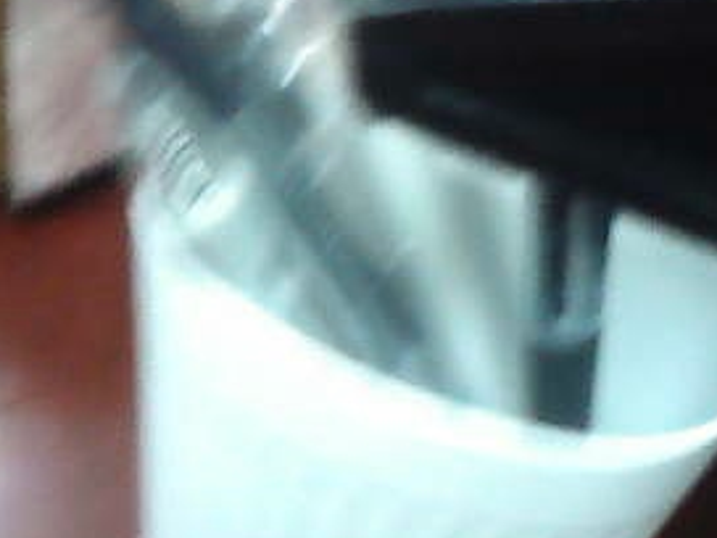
depth of the surface at 417,251
Options: 24.9 centimetres | 16.5 centimetres
Answer: 16.5 centimetres
Which one is farther, camera-wise: the surface at 64,17 or the surface at 262,510?
Options: the surface at 64,17 | the surface at 262,510
Answer: the surface at 64,17
Who's closer to the camera, the surface at 517,104 or the surface at 433,267?
Options: the surface at 517,104 | the surface at 433,267
Answer: the surface at 517,104
what is distance of the surface at 604,494 to the camera
Options: 14.3 centimetres | 22.6 centimetres
Answer: 14.3 centimetres
Judging from the image, how far is the surface at 417,251 from the surface at 64,17?
Options: 5.9 centimetres | 11.8 centimetres
Answer: 11.8 centimetres
What is the depth value of the surface at 188,9?
Options: 14.1 centimetres | 8.8 centimetres | 22.8 centimetres
Answer: 14.1 centimetres
